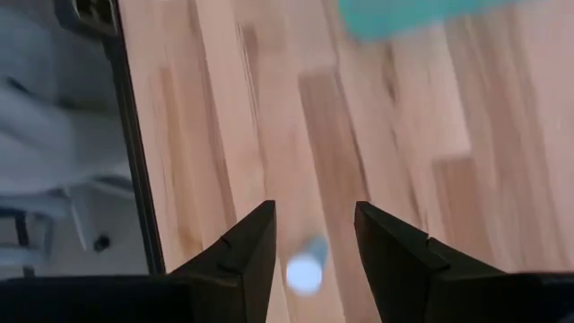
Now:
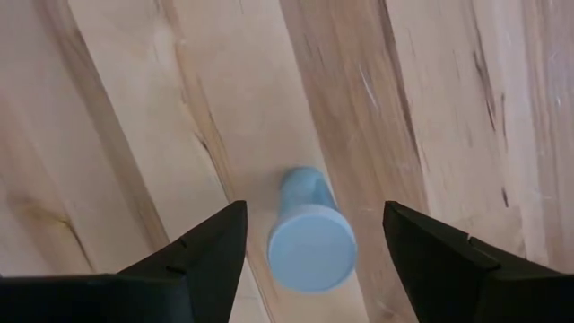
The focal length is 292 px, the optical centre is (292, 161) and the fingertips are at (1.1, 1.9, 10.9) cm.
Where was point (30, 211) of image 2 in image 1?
[186, 235]
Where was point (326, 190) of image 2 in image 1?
[325, 253]
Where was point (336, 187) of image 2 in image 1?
[333, 251]
